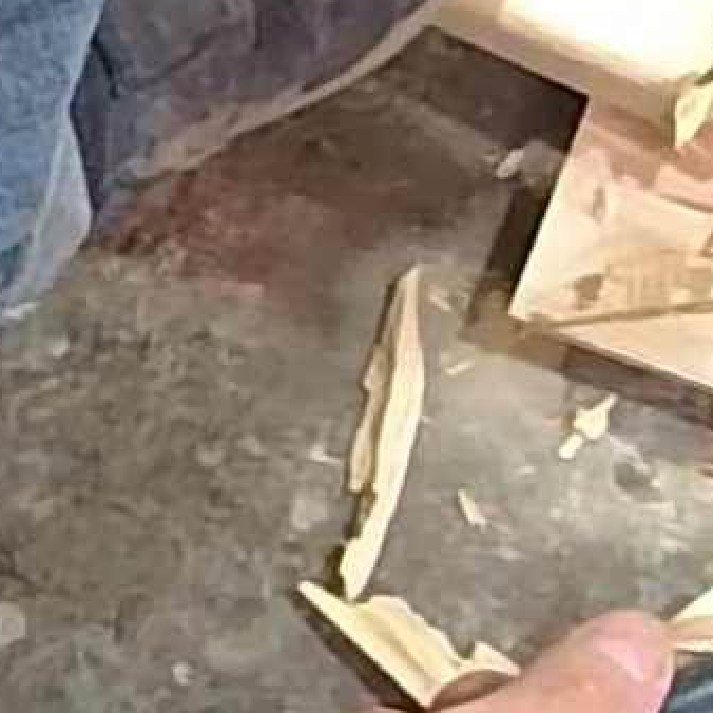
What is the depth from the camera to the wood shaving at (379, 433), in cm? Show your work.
Edge pixels: (419, 267), (352, 601)
Actual span across the view ≈ 10.8 cm
Apparent span = √((419 - 352)² + (601 - 267)²) = 341 px
Focal length ≈ 1640 px
Depth = focal length × actual span / apparent span = 1640 × 10.8 / 341 = 51.9 cm
